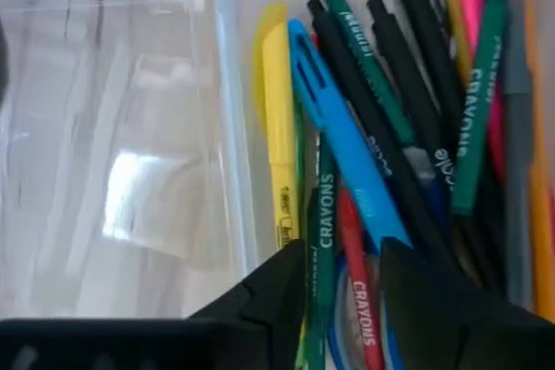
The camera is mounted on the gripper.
Prompt: What would it take, sideways and vertically, for the arm to point at the yellow highlighter at pixel (271, 56)? No need to be exact. Use a full sentence.
Response: Getting the TCP in line with the yellow highlighter at pixel (271, 56) takes 3 cm to the left and 6 cm up.

Prompt: Advance the TCP 6 cm along its approach direction: would it remain short of the grey pen at pixel (517, 84)? Answer yes or no.
Response: No.

Prompt: How far does the hand need to go straight ahead to be even with the yellow highlighter at pixel (271, 56)? No need to be exact. Use a full sentence.
Response: Measured along the approach axis, the fingertips are short of the yellow highlighter at pixel (271, 56) by 5 cm.

Prompt: Is the grey pen at pixel (517, 84) further left than the gripper is? Answer yes or no.
Response: No.

Prompt: What vertical jog, in the gripper frame, puts the fingertips in line with the grey pen at pixel (517, 84)? No need to be exact. Use a full sentence.
Response: From the hand camera's perspective, the grey pen at pixel (517, 84) is offset from the gripper centerline by 5 cm up.

